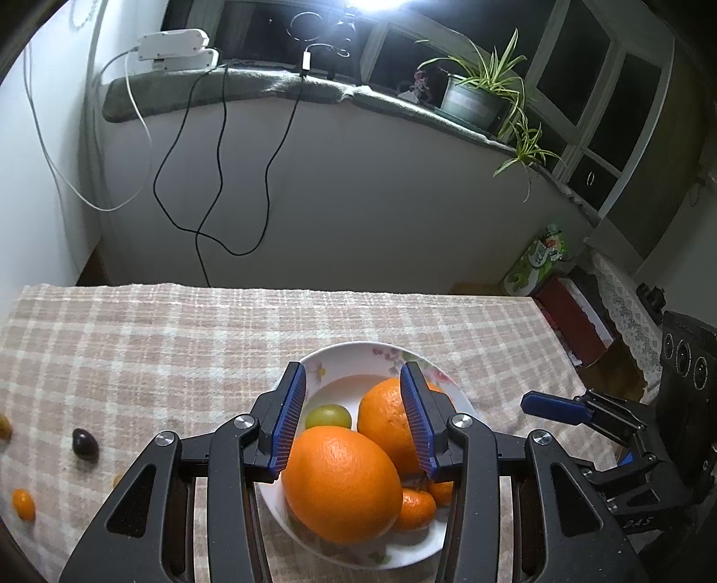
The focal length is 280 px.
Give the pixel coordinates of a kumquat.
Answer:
(23, 505)

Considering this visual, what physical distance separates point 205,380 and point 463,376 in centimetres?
25.3

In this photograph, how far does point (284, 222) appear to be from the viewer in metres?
0.524

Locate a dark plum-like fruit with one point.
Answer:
(85, 444)

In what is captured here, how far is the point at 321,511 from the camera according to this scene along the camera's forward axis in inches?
4.07

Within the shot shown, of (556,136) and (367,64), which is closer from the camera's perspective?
(367,64)

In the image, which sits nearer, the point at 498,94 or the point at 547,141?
the point at 498,94

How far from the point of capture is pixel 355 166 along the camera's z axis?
46.9cm

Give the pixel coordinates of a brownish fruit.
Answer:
(5,426)

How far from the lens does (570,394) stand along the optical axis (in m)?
0.301

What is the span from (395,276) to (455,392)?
539mm

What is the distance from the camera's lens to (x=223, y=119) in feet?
1.069

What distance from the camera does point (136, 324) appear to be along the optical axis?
0.646 feet

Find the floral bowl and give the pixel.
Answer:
(359,354)

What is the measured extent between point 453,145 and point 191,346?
0.560 m

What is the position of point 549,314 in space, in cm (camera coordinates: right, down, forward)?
(65.8, 5.3, 75.8)

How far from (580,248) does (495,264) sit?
519 mm

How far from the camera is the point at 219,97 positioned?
0.299 m

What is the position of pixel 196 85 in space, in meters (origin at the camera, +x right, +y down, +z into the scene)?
(-0.237, -0.320, 0.271)

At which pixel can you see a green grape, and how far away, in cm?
(328, 416), 17.8 cm

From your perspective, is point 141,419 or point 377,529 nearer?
point 377,529

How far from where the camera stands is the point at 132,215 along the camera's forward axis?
383 millimetres

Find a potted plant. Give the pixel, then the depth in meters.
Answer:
(475, 101), 0.447 meters
